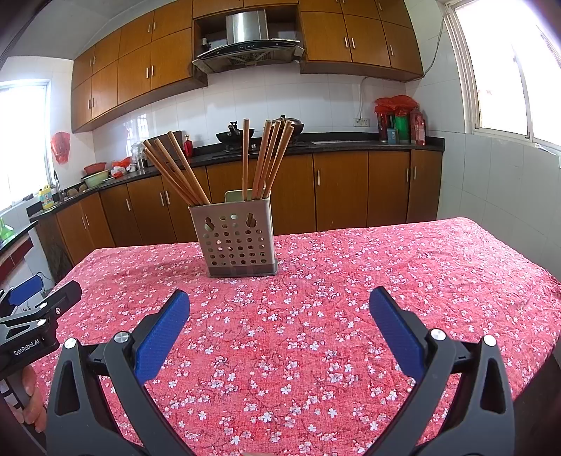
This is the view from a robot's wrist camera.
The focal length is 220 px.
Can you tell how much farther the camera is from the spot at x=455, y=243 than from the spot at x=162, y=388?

22.3cm

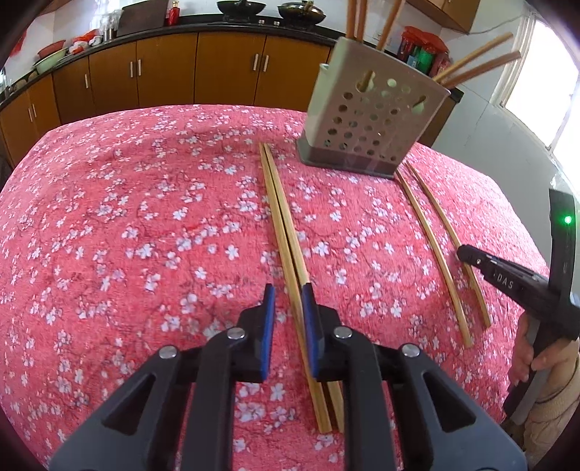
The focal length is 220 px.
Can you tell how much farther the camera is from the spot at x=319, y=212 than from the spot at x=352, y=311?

4.8cm

